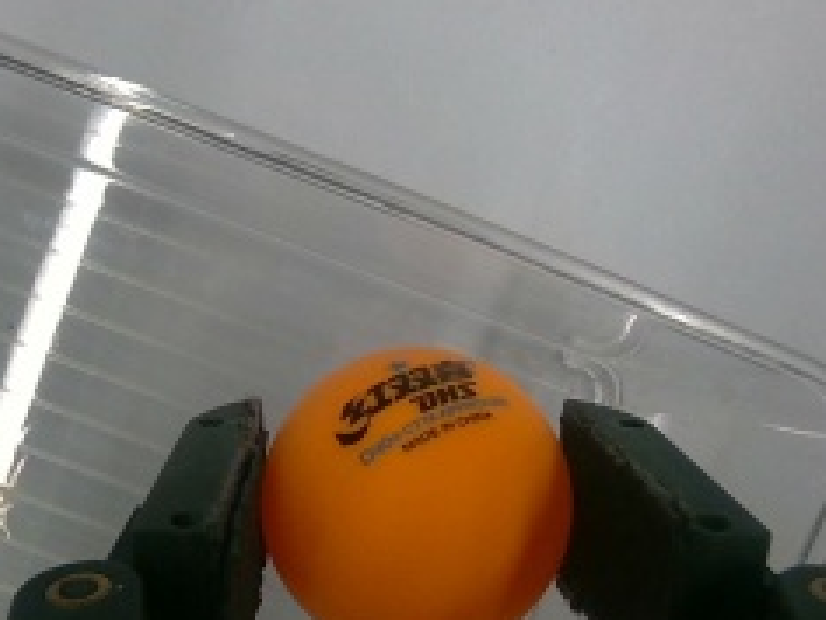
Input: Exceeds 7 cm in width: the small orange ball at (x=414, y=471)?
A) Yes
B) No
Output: B
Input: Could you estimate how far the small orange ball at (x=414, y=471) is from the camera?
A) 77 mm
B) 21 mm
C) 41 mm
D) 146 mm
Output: A
